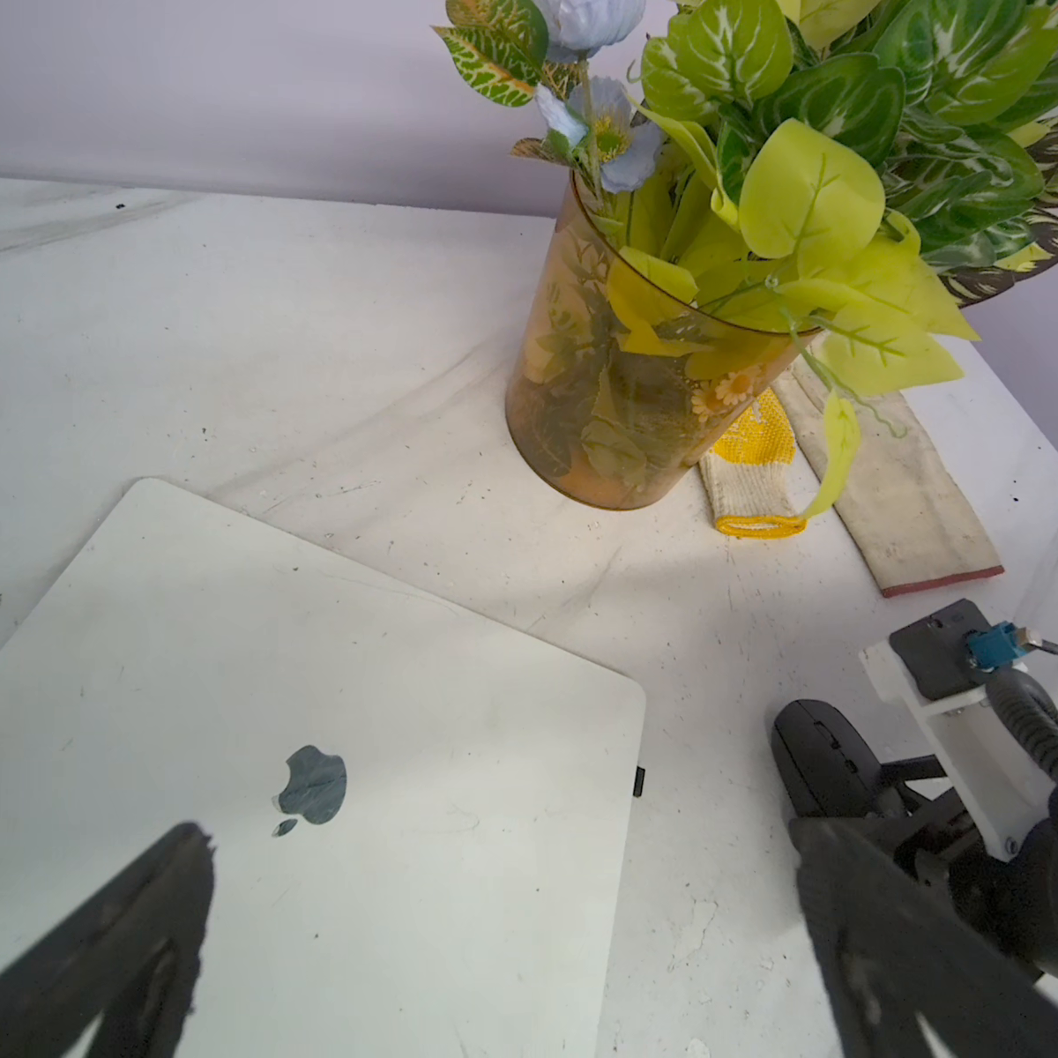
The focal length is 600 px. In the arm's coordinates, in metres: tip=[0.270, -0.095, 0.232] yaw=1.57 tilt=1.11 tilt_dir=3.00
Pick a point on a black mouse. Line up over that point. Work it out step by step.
Black mouse: at (815, 756)
Spot straight below the gripper: (393, 930)
Gap right in the picture ≈ 0.229 m
Gap up in the picture ≈ 0.079 m
Picture right, in the arm's axes = (cos(yaw), sin(yaw)) = (cos(1.57), sin(1.57)) = (0.001, 1.000)
Picture up, in the arm's axes = (-sin(yaw), cos(yaw)) = (-1.000, 0.001)
Move = gap right · picture right + gap up · picture up = 0.229 · (0.001, 1.000) + 0.079 · (-1.000, 0.001) = (-0.079, 0.229) m
New position = tip + move = (0.270, -0.095) + (-0.079, 0.229) = (0.191, 0.134) m
Length of the move = √((-0.079)² + 0.229²) = 0.242 m
Already lined up (within 0.02 m)? 0.242 ≥ 0.02, so no
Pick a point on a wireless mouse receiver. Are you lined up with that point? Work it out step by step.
Wireless mouse receiver: at (639, 780)
Spot straight below the gripper: (393, 930)
Gap right in the picture ≈ 0.124 m
Gap up in the picture ≈ 0.065 m
Picture right, in the arm's axes = (cos(yaw), sin(yaw)) = (cos(1.57), sin(1.57)) = (0.001, 1.000)
Picture up, in the arm's axes = (-sin(yaw), cos(yaw)) = (-1.000, 0.001)
Move = gap right · picture right + gap up · picture up = 0.124 · (0.001, 1.000) + 0.065 · (-1.000, 0.001) = (-0.065, 0.124) m
New position = tip + move = (0.270, -0.095) + (-0.065, 0.124) = (0.205, 0.029) m
Length of the move = √((-0.065)² + 0.124²) = 0.140 m
Lined up (within 0.02 m)? 0.140 ≥ 0.02, so no
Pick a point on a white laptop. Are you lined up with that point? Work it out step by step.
White laptop: at (234, 696)
Spot straight below the gripper: (393, 930)
Gap right in the picture ≈ -0.085 m
Gap up in the picture ≈ 0.087 m
Picture right, in the arm's axes = (cos(yaw), sin(yaw)) = (cos(1.57), sin(1.57)) = (0.001, 1.000)
Picture up, in the arm's axes = (-sin(yaw), cos(yaw)) = (-1.000, 0.001)
Move = gap right · picture right + gap up · picture up = -0.085 · (0.001, 1.000) + 0.087 · (-1.000, 0.001) = (-0.087, -0.085) m
New position = tip + move = (0.270, -0.095) + (-0.087, -0.085) = (0.183, -0.180) m
Length of the move = √((-0.087)² + (-0.085)²) = 0.122 m
Lined up (within 0.02 m)? 0.122 ≥ 0.02, so no
